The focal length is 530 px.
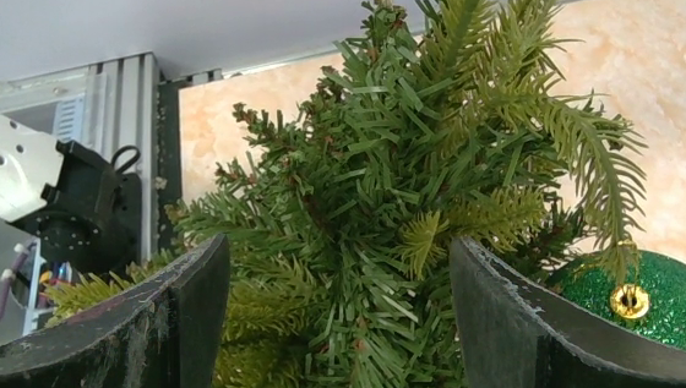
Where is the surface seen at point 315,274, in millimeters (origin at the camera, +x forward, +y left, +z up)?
(236, 12, -35)

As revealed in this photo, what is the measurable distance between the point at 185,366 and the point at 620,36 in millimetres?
725

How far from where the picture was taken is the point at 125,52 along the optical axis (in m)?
0.733

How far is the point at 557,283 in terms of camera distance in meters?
0.186

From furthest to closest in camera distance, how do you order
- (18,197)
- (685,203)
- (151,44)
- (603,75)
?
(151,44)
(603,75)
(685,203)
(18,197)

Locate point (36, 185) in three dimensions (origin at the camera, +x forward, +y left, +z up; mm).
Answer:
(435, 251, 7)

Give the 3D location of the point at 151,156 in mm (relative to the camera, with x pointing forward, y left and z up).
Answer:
(640, 230, 46)

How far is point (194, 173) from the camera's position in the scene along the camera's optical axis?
2.051 feet

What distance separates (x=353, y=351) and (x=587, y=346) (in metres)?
0.129

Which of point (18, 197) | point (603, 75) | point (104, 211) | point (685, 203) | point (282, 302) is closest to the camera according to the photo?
point (282, 302)

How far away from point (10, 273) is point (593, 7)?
783mm

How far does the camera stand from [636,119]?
1.960 feet

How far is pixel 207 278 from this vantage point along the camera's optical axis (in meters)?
0.124

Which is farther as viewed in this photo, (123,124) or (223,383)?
(123,124)

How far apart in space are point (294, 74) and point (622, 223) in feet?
1.966

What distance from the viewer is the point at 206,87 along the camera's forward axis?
2.297ft

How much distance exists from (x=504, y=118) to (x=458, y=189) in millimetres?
29

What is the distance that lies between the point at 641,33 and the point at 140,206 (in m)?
0.655

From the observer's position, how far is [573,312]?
93 mm

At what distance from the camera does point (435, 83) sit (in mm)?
163

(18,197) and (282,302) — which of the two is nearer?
(282,302)

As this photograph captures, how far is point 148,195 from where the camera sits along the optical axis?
0.608 meters

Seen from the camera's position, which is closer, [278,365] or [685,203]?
[278,365]
